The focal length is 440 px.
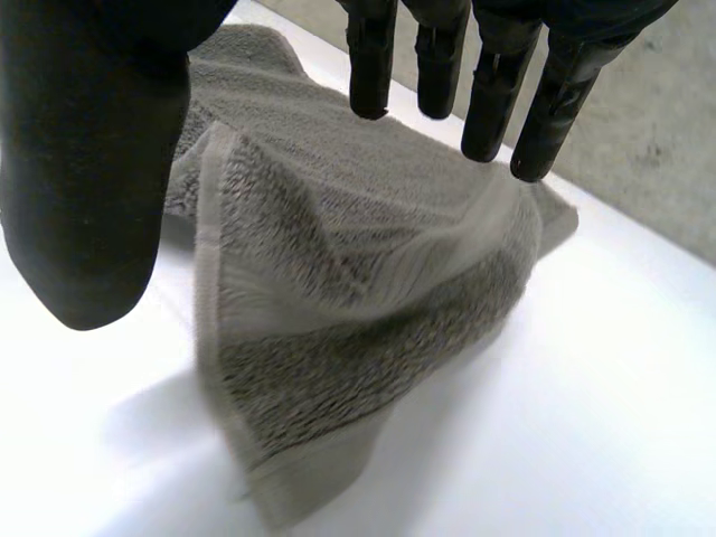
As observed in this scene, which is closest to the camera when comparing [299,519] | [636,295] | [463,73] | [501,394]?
[299,519]

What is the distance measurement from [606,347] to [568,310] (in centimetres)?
4.1

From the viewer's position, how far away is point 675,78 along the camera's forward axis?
18.97 inches

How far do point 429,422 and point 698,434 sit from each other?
209 millimetres

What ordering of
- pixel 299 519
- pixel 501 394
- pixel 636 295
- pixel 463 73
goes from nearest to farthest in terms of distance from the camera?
pixel 299 519, pixel 501 394, pixel 636 295, pixel 463 73

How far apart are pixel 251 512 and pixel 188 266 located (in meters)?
0.169

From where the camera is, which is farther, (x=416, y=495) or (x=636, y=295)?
(x=636, y=295)

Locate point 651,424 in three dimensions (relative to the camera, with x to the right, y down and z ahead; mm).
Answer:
(214, 115, 314)

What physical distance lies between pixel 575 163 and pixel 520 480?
0.441 m

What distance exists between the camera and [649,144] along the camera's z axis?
0.512 m

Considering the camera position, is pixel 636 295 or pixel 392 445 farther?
pixel 636 295

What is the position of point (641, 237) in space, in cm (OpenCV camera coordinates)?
(33.0, -3.1, 50.1)

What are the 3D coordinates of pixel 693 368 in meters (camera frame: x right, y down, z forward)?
(0.281, 0.086, 0.362)

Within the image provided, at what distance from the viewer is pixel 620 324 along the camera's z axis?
14.99 inches

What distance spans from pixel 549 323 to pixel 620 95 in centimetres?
33.0

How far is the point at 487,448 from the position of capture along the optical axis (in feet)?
0.897

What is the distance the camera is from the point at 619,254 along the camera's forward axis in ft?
1.510

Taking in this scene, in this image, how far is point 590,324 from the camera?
14.67 inches

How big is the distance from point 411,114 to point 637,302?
1.157ft

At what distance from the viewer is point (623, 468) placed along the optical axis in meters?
0.285

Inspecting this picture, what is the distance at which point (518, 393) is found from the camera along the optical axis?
30.8cm

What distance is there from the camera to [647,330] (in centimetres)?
38.4

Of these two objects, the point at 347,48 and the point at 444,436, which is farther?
the point at 347,48
